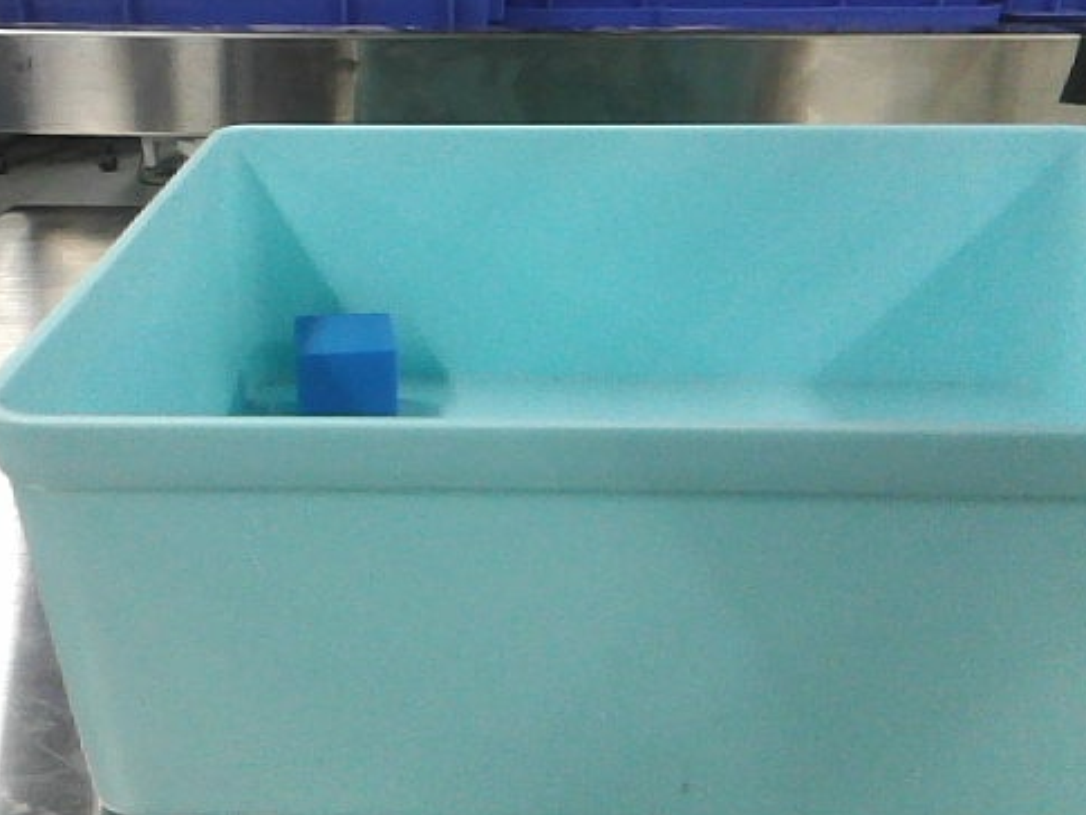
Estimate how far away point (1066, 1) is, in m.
0.781
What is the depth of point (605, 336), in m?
0.428
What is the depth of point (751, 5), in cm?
78.2
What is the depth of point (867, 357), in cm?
42.9
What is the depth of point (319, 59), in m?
0.625
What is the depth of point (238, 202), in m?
0.413
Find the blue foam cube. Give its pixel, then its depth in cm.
(348, 363), 37.8 cm
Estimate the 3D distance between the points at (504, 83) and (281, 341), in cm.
26.3
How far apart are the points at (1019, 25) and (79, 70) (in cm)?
65.3
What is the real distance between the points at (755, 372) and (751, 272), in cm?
4.1
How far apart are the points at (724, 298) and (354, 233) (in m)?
0.143
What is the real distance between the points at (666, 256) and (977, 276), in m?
0.118
